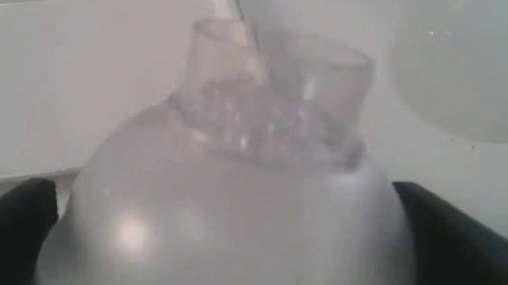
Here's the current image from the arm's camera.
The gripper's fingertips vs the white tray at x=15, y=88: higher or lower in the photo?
Lower.
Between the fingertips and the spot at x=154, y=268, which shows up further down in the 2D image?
The spot at x=154, y=268.
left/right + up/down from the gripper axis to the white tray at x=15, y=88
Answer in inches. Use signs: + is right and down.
[-4.6, 0.9]
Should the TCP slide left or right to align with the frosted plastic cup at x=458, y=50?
right
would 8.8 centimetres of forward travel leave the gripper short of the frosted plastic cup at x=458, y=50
Yes.
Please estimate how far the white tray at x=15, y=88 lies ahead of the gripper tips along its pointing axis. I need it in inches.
5.7
